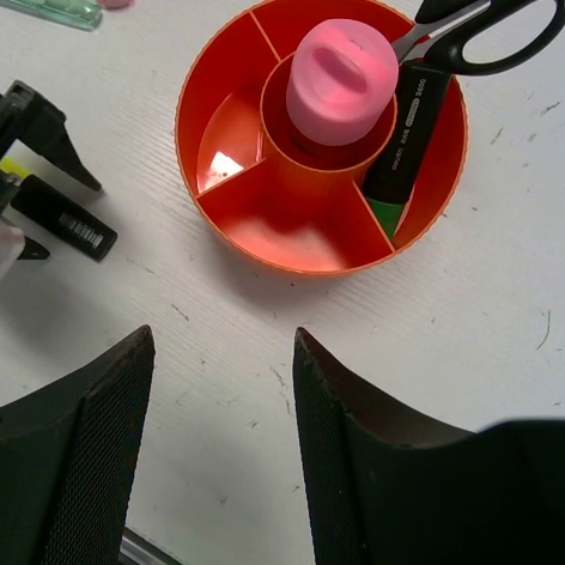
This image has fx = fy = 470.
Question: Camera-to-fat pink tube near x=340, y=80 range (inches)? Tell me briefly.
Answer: The depth is 6.9 inches.

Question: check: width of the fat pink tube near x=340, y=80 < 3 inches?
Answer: yes

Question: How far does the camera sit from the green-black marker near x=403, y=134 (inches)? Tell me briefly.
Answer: It's roughly 9.4 inches from the lens.

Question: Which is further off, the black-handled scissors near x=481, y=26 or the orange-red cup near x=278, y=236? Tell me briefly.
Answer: The orange-red cup is the farther one.

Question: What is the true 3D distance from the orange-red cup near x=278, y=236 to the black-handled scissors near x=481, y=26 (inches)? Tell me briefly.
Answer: Roughly 6.0 inches in a straight line.

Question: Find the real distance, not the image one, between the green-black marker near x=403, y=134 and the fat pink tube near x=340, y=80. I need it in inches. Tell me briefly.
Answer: Roughly 3.1 inches.

